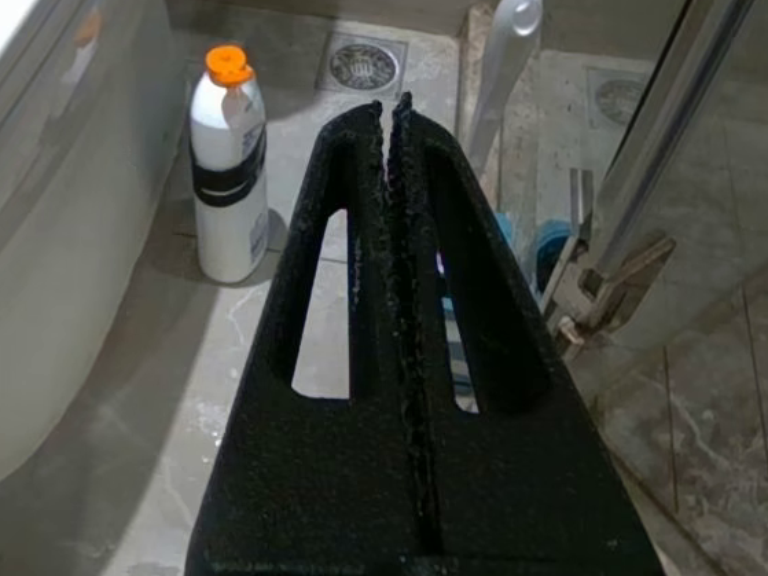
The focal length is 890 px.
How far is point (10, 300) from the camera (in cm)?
59.8
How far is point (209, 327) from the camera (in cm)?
78.1
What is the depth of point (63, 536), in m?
0.673
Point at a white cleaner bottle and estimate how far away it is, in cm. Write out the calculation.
Location: (228, 167)
Edge pixels: (191, 165), (264, 163)
Apparent size = sqrt((264 - 191)^2 + (165 - 163)^2) = 73 px
Physical size ≈ 5.7 cm
Depth = focal length * physical size / apparent size = 890 * 5.7 / 73 = 69.5 cm
